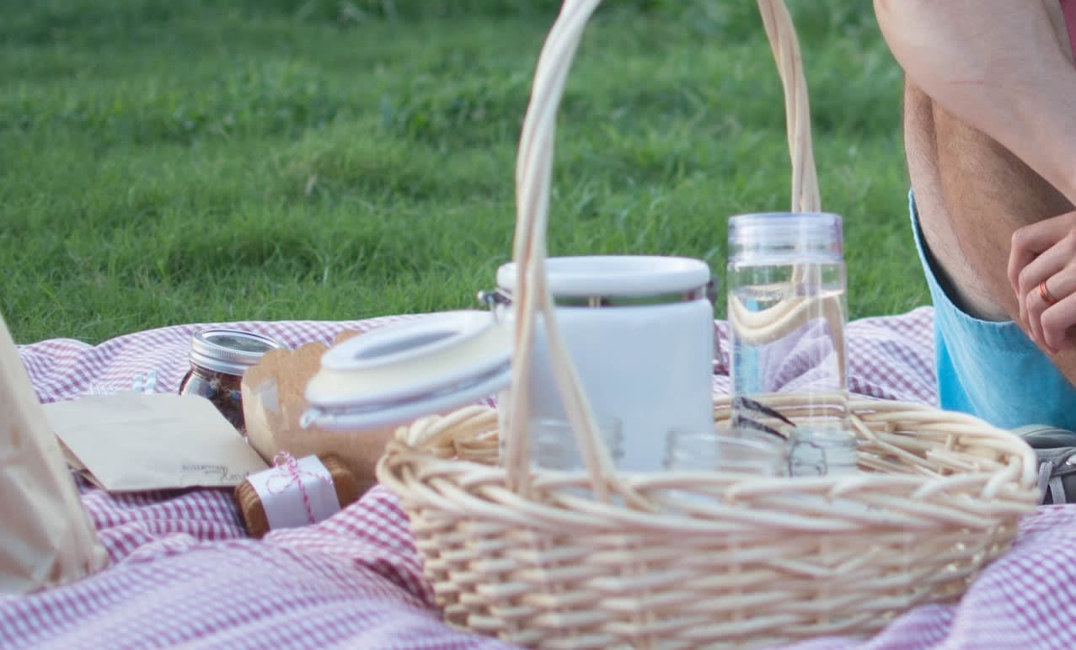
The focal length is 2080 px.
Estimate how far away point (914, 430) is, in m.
1.54
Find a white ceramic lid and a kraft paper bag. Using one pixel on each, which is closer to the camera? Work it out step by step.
White ceramic lid: pixel (616, 274), depth ~ 132.9 cm
Kraft paper bag: pixel (152, 442), depth ~ 166.1 cm
Comparison: 132.9 < 166.1
Closer: white ceramic lid
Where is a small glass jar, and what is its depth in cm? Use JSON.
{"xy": [725, 454], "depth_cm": 132.0}
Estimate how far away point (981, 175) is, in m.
1.77
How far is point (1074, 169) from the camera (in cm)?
162.1
